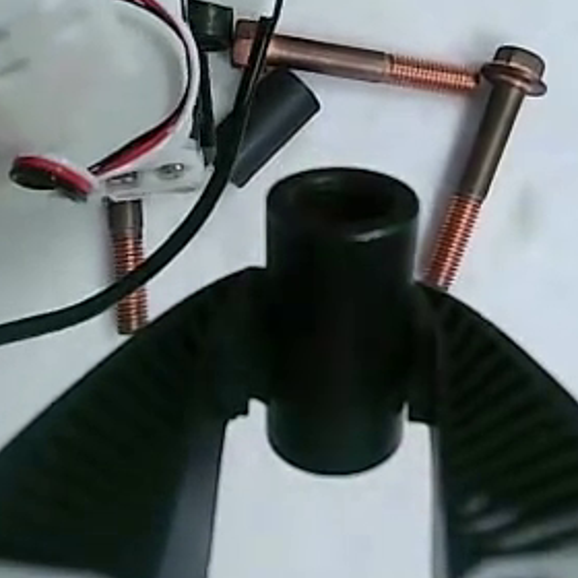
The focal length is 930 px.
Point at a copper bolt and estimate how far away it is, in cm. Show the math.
Pixel: (517, 73)
Edge pixels: (435, 241), (528, 50)
Span in pixels = sqrt((528 - 435)**2 + (241 - 50)**2) = 212 px
True span ~ 6.0 cm
Distance from the camera = focal length * true span / span in pixels = 930 * 6.0 / 212 = 26.3 cm
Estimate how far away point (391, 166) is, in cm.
27.3
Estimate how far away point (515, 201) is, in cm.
27.4
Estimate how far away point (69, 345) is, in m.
0.26
